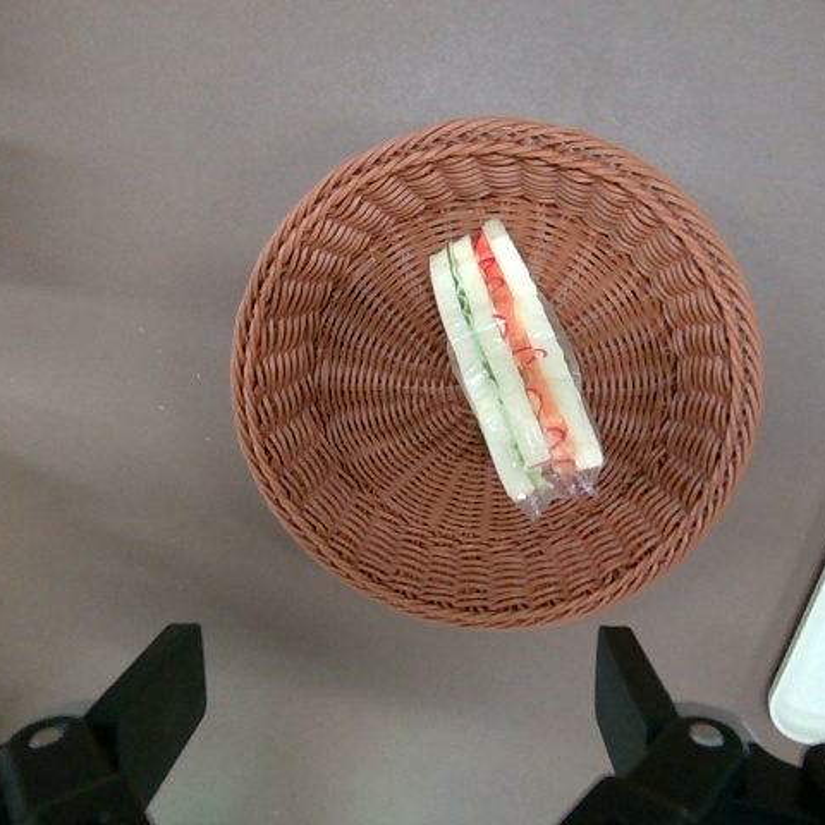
what depth is the basket at
Use centimeters. A rough figure will do. Number only. -> 43
Not the length, the width: how wide is the basket? Use centimeters. A rough figure will do. Number only. -> 29
What distance is there between the basket at column 346, row 430 and the sandwich at column 516, row 363? Use centimeters. A rough figure will do. Number only. -> 15
